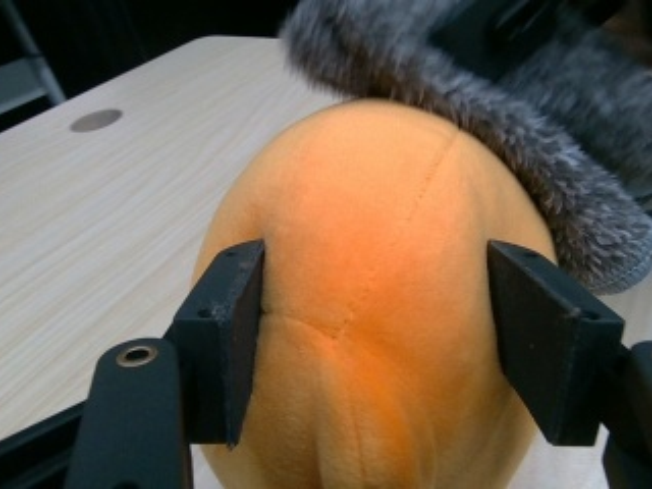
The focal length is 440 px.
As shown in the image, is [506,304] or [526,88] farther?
[526,88]

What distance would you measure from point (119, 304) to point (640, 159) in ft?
0.79

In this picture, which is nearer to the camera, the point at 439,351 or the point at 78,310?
the point at 439,351

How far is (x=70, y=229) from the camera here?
299 mm

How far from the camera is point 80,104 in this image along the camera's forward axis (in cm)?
47.4

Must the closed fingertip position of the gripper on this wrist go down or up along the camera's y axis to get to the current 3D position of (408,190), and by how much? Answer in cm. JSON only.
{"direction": "up", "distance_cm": 1.8}

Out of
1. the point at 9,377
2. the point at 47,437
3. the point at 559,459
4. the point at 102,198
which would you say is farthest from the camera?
the point at 102,198

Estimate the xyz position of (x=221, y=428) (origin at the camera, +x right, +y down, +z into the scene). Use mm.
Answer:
(-17, 30, 73)

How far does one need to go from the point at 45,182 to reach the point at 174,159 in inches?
4.04

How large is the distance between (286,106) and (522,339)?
36.0 cm

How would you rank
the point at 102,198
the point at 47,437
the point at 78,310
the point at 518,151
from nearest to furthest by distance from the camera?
the point at 47,437
the point at 518,151
the point at 78,310
the point at 102,198

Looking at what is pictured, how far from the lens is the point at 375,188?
89 millimetres

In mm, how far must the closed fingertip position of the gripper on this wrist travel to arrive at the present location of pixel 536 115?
63

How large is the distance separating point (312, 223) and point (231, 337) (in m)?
0.03

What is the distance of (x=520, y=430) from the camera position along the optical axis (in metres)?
0.09

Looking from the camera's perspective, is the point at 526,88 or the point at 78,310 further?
the point at 78,310

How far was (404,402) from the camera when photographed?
3.18 inches

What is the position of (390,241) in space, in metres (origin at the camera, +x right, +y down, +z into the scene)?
(0.012, -0.001, 0.085)

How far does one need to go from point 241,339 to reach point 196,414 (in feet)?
0.04

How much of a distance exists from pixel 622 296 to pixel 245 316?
195 millimetres

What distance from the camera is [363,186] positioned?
89 millimetres

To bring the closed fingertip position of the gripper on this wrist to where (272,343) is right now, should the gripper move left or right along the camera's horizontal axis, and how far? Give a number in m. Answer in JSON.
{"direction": "left", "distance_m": 0.023}

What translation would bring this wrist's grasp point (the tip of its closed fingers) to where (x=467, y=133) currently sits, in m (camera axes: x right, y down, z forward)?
(0.027, -0.038, 0.008)

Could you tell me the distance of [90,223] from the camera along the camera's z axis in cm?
30.2

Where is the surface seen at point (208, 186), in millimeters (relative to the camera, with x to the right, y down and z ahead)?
(-83, -41, 317)

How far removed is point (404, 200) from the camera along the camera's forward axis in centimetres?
8.7

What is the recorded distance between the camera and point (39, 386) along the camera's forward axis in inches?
8.10
